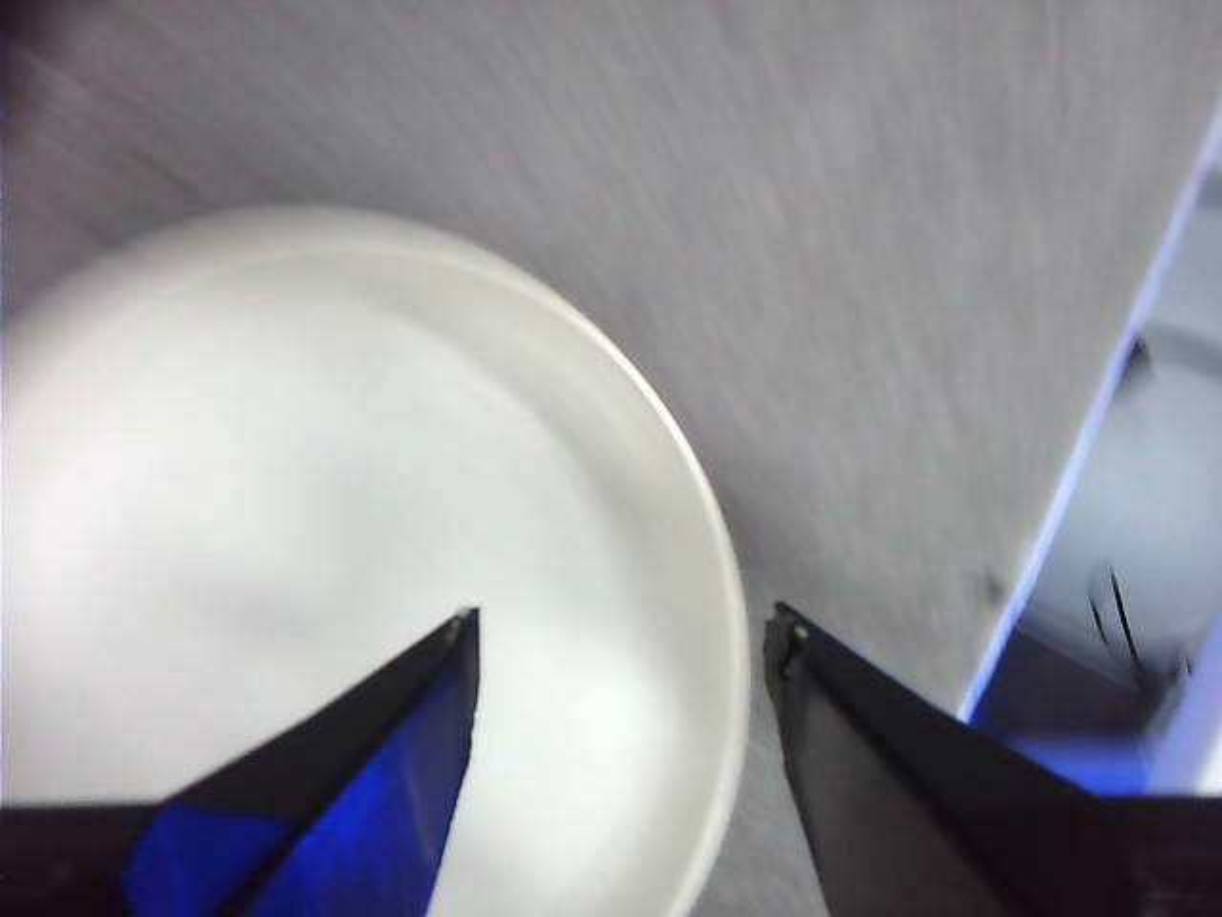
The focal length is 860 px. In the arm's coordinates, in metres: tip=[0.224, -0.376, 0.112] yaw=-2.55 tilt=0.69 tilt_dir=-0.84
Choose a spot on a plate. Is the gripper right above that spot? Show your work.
Plate: pixel (302, 434)
Spot straight below the gripper: (665, 675)
Error right in the image ~ -0.094 m
Error up in the image ~ 0.064 m
Image right, in the arm's axes = (cos(yaw), sin(yaw)) = (cos(-2.55), sin(-2.55)) = (-0.830, -0.558)
Image up, in the arm's axes = (-sin(yaw), cos(yaw)) = (0.558, -0.830)
Move = error right * image right + error up * image up = -0.094 * (-0.830, -0.558) + 0.064 * (0.558, -0.830) = (0.114, -0.001) m
New position = tip + move = (0.224, -0.376) + (0.114, -0.001) = (0.338, -0.377) m
Distance to move = sqrt(0.114**2 + (-0.001)**2) = 0.114 m
Lined up (within 0.02 m)? 0.114 >= 0.02, so no
